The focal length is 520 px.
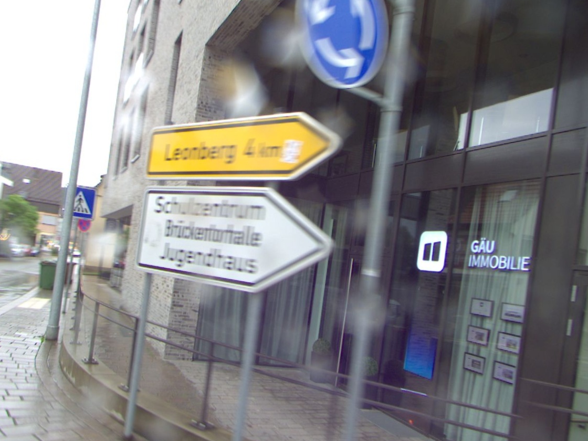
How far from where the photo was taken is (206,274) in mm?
3545

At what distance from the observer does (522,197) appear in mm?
7376

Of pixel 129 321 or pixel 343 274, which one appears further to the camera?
pixel 129 321

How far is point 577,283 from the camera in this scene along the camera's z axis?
20.1 ft

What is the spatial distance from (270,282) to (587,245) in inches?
175

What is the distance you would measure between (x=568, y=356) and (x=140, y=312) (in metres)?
9.87

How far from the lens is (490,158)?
7.57 metres

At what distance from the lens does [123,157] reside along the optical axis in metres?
21.7

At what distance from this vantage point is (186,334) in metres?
9.89

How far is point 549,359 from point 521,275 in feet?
4.05

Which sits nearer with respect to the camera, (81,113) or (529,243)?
(529,243)

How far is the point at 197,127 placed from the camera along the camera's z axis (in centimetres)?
380

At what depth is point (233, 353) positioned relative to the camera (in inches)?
422

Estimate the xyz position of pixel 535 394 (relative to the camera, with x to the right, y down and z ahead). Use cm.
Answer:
(273, 193, 628)

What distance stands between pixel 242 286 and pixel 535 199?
5.15 m

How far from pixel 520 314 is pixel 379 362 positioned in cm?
259

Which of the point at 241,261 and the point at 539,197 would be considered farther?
the point at 539,197

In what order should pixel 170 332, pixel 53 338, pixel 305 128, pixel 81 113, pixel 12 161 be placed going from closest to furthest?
pixel 305 128
pixel 81 113
pixel 170 332
pixel 12 161
pixel 53 338

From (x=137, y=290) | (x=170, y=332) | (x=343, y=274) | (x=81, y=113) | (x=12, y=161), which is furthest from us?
(x=137, y=290)

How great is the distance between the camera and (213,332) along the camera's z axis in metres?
10.4

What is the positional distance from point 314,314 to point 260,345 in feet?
4.58

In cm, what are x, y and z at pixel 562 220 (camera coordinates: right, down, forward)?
(301, 2, 641)

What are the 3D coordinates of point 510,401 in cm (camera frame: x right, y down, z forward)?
(272, 223, 693)
